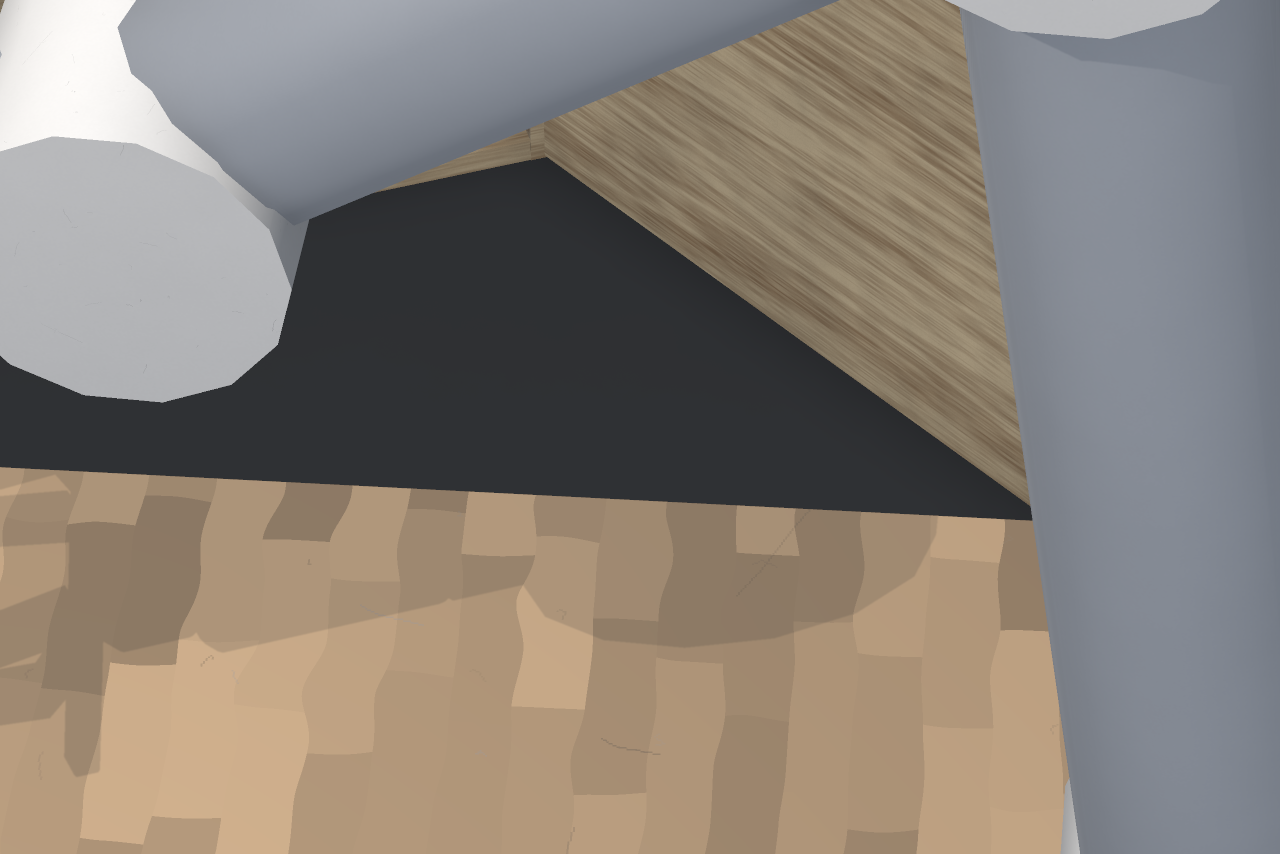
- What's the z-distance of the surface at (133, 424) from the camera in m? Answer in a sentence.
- The surface at (133, 424) sits about 2.46 meters away.
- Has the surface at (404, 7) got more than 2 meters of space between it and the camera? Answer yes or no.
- no
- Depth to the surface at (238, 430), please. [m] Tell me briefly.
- 2.45 meters, roughly.
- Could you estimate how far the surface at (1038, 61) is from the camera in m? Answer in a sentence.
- The depth is 0.92 meters.
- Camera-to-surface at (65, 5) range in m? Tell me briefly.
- 1.07 meters or so.
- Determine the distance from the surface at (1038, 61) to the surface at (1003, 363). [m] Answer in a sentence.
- The distance is about 1.44 meters.
